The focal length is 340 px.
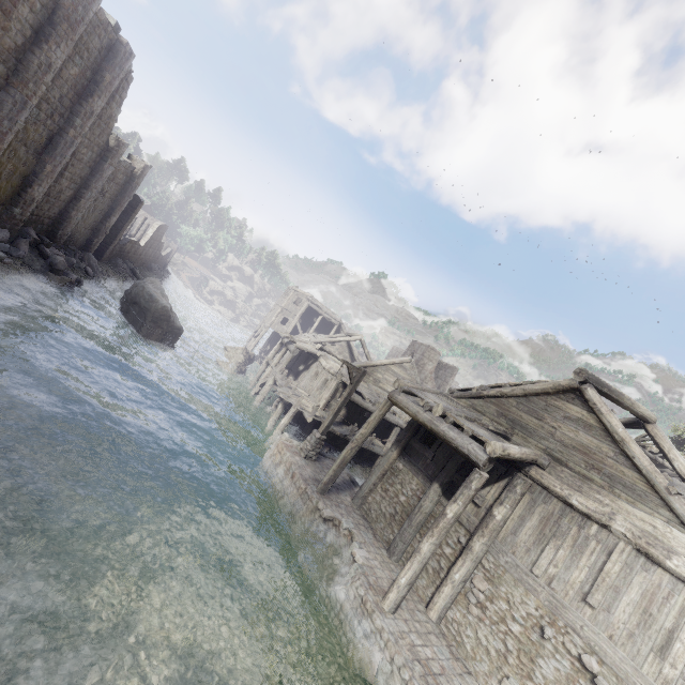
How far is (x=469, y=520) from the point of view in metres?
10.9

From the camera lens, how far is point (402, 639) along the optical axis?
8562 mm

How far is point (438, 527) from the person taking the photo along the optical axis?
9266 mm

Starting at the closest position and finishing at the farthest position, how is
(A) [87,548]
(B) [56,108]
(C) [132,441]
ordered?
1. (A) [87,548]
2. (C) [132,441]
3. (B) [56,108]

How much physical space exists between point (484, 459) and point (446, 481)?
9.87 ft

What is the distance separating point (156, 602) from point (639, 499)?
1135 cm

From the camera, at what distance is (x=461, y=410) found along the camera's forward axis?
11812mm

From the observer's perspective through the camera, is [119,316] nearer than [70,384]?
No

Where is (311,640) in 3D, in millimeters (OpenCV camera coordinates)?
(-748, 7309, 8398)

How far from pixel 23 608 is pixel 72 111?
2345cm

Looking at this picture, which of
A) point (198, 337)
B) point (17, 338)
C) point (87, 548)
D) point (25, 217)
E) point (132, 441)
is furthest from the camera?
point (198, 337)

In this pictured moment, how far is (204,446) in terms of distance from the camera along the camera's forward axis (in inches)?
569

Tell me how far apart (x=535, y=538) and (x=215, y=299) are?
79547mm

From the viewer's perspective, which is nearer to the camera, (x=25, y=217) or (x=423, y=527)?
(x=423, y=527)

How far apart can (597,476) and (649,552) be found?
1866mm

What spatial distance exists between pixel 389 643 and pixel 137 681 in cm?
534

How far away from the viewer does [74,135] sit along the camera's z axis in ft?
63.5

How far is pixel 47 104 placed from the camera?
56.0ft

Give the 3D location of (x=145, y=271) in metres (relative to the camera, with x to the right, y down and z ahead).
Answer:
(-27.64, -9.96, 47.94)

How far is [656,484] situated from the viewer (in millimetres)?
8250

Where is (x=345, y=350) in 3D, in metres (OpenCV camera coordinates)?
(0.30, 0.89, 37.94)

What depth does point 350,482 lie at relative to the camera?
16.3 meters

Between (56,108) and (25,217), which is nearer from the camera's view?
(56,108)
